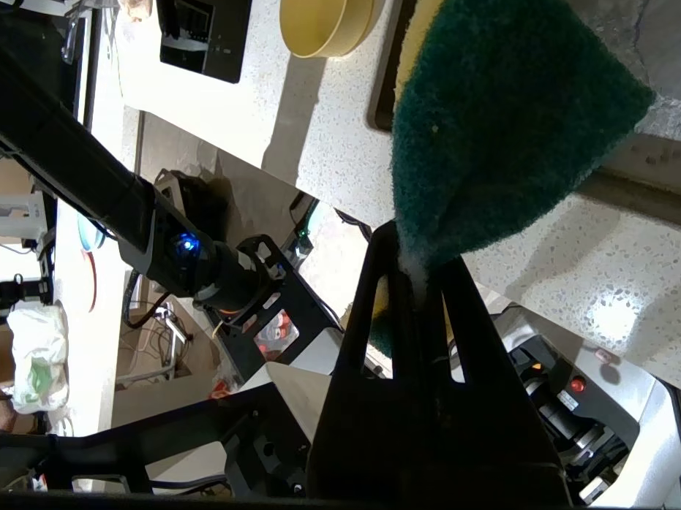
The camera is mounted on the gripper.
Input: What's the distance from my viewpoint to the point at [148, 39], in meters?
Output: Estimated at 1.017 meters.
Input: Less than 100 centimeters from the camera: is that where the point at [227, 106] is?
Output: yes
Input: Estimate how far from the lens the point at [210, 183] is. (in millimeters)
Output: 2525 millimeters or so.
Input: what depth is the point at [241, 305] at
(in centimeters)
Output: It's roughly 66.9 centimeters from the lens.
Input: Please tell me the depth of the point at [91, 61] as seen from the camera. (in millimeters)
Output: Roughly 1186 millimeters from the viewpoint.
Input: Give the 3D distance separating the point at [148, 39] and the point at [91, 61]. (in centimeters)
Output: The distance is about 26.5 centimeters.
